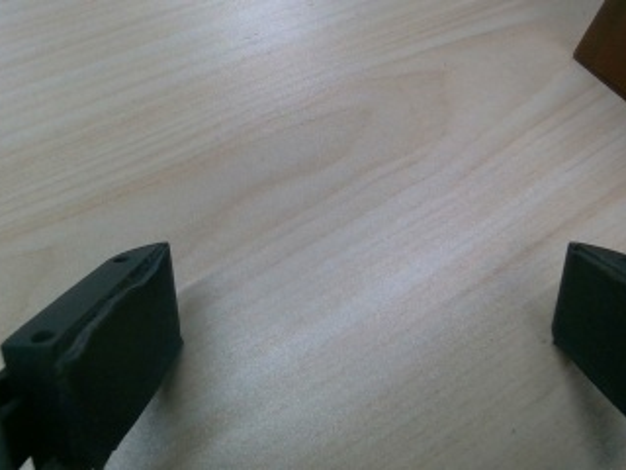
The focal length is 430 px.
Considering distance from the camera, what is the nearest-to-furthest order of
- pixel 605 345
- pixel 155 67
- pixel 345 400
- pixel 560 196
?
pixel 605 345
pixel 345 400
pixel 560 196
pixel 155 67

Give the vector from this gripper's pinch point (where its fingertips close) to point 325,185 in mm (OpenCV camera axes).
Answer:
(-9, -22, 7)

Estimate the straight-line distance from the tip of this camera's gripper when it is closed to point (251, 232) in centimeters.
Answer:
3.0

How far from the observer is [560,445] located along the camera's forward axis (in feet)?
0.29

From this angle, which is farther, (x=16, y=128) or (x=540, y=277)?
(x=16, y=128)

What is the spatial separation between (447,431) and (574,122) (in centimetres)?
10.1

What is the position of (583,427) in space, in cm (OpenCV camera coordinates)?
(5.9, 4.2, 9.0)

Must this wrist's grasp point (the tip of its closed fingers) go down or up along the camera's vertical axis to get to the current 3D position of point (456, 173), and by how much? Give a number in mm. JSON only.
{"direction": "up", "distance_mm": 25}

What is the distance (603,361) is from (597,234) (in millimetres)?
49

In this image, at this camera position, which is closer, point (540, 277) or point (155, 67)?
point (540, 277)

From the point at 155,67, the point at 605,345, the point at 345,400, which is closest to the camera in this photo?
the point at 605,345

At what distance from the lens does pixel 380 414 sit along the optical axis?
0.09 meters

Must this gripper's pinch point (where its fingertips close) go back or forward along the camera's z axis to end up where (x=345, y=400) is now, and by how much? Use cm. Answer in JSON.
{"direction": "back", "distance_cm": 1.9}

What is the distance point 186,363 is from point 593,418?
0.300ft

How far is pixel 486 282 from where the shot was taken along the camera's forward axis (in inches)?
4.16

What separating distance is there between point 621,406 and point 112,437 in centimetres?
8.4

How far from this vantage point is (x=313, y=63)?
14.3cm

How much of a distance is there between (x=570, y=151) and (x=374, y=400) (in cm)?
9.3

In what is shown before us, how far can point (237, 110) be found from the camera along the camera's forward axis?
13.4cm

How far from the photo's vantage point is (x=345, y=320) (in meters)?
0.10

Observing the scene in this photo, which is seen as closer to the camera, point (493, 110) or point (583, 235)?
point (583, 235)

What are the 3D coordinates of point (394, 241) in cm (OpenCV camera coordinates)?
(2.1, 0.2, 11.1)

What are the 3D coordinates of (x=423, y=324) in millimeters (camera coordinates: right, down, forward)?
(27, 21, 101)

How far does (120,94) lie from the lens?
13.9cm

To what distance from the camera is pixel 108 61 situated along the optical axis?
0.481 ft

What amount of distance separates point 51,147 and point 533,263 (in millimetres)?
141

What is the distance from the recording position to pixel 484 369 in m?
0.10
